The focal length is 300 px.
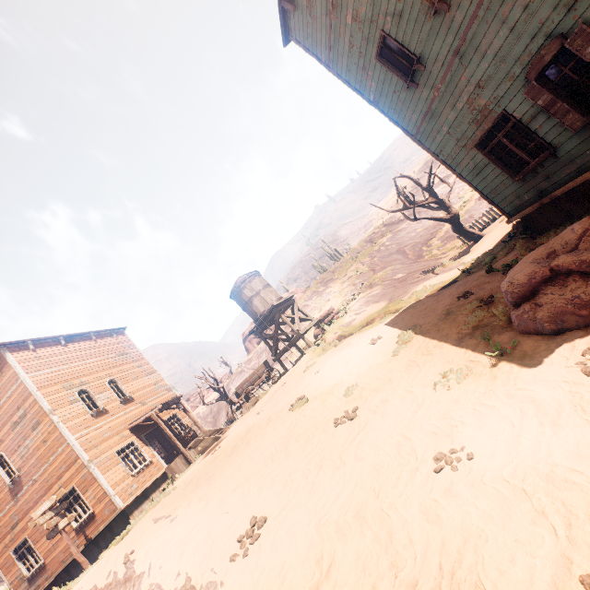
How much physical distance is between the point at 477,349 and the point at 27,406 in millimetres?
19539

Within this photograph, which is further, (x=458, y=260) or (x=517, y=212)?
(x=458, y=260)

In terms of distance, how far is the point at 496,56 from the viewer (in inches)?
249

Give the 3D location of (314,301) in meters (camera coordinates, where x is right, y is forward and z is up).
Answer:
(2.23, 33.22, -0.78)

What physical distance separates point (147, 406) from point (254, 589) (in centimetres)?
1731

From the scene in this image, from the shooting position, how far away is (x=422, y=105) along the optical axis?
28.3 ft

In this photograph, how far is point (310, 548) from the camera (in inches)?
173

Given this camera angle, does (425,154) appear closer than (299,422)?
No

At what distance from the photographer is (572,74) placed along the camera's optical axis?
18.4 feet

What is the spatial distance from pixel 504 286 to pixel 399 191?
45.7 feet

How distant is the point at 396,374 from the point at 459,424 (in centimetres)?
297

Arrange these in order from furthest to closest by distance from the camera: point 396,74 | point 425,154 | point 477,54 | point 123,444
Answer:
point 425,154
point 123,444
point 396,74
point 477,54

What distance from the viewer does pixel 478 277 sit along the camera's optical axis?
10.4 meters

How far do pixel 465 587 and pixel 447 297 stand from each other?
8997mm

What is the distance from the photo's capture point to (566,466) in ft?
9.53

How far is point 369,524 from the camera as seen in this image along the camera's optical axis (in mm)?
4008

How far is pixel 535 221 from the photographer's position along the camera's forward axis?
881 cm

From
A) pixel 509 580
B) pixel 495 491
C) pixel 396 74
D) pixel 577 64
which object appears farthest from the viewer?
pixel 577 64

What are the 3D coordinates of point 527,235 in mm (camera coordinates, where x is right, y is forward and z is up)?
(7669, 9719, 1959)

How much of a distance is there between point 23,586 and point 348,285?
28369mm

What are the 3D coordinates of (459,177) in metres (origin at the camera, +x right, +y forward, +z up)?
(5.34, 9.58, 3.82)

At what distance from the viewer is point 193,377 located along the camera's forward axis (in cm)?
7900

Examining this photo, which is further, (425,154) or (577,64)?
(425,154)
